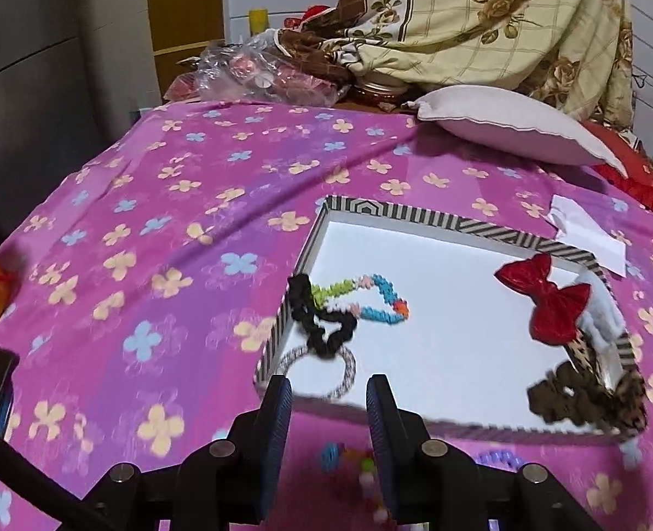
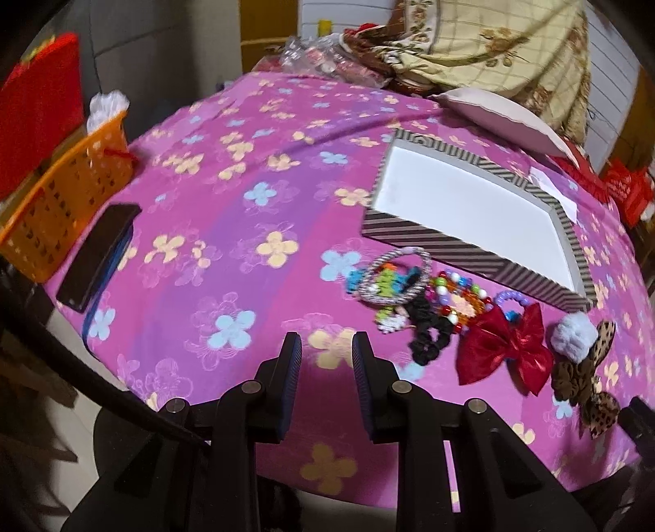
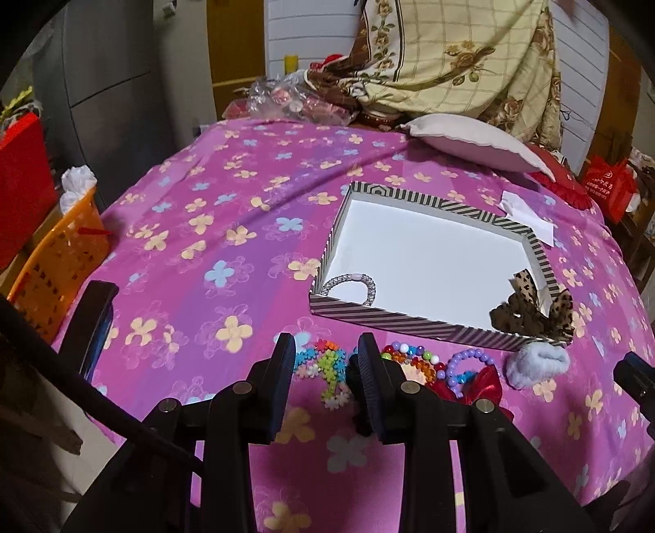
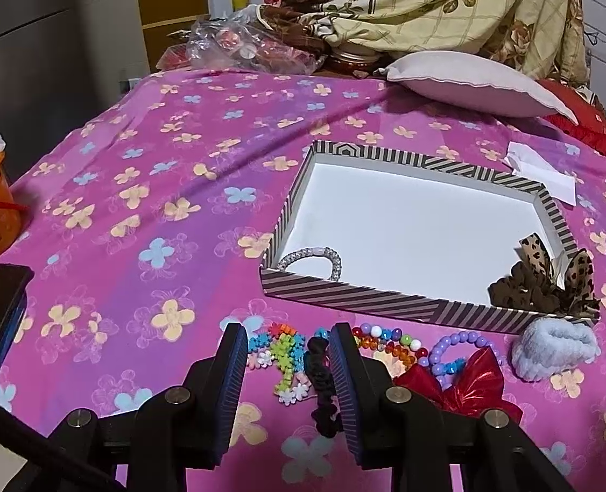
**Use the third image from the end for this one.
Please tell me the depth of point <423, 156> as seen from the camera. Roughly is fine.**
357 mm

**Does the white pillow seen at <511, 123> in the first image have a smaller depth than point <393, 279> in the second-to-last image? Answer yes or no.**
no

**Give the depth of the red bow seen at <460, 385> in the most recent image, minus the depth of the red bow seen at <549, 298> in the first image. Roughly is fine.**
-79 mm

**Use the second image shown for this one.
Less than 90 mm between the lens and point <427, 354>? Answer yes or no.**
no

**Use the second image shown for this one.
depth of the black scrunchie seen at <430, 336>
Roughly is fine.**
181 mm

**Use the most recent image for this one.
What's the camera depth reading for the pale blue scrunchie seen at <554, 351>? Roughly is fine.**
194 mm

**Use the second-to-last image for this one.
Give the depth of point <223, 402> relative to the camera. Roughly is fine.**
68 mm

